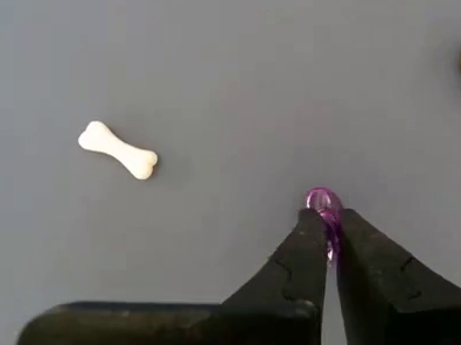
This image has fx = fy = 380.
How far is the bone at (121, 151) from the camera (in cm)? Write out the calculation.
Actual size ≈ 2.6 cm
Edges: (84, 130), (153, 169)
Size in pixels = √((153 - 84)² + (169 - 130)²) = 79 px
Distance = focal length × actual size / size in pixels = 380 × 2.6 / 79 = 12.5 cm
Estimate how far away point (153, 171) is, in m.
0.126
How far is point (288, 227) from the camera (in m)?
0.124
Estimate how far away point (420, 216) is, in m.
0.122
